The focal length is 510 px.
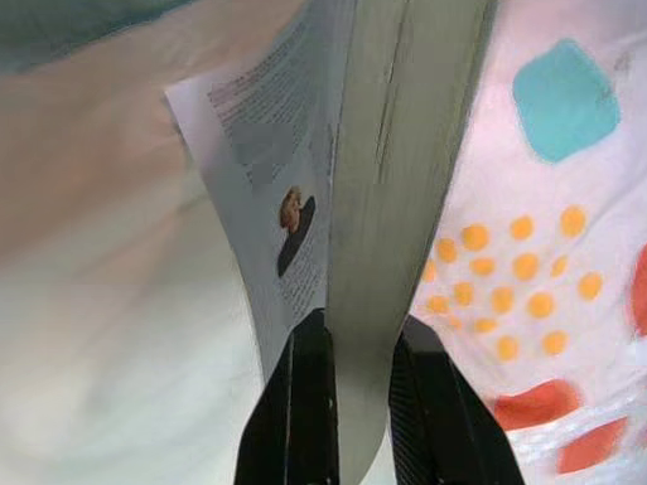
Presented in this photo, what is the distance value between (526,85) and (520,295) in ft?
0.372

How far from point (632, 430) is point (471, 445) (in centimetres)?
35.9

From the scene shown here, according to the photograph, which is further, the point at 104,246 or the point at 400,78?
the point at 104,246

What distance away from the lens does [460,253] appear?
292mm

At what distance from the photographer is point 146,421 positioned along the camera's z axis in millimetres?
243

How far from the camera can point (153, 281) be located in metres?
0.229

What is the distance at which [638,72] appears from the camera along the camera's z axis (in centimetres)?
27.0

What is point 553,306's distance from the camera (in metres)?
0.290

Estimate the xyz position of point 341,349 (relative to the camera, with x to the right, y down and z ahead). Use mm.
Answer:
(3, 20, 94)

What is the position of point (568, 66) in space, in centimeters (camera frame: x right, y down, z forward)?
(12.2, -8.8, 26.1)

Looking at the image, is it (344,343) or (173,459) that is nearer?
(344,343)

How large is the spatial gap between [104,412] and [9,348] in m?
0.052

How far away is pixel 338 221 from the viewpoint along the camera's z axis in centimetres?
8.5

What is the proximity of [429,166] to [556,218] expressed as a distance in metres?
0.215

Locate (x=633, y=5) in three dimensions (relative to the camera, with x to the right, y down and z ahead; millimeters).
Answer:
(173, -132, 295)

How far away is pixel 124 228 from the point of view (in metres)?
0.224

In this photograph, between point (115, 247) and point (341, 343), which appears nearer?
point (341, 343)

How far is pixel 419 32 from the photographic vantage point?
72mm

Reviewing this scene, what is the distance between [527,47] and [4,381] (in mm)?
284

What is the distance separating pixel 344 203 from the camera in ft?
0.274

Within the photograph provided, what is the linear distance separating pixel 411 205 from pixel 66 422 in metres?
0.207
